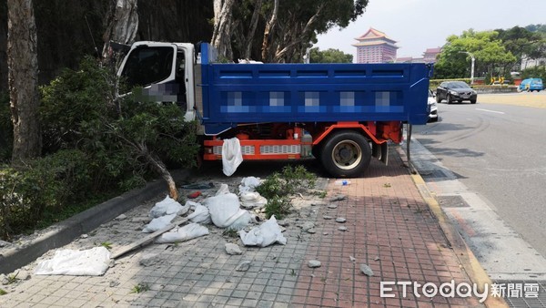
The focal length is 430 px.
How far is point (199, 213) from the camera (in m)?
5.445
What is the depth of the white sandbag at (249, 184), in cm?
715.2
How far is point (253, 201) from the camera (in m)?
6.227
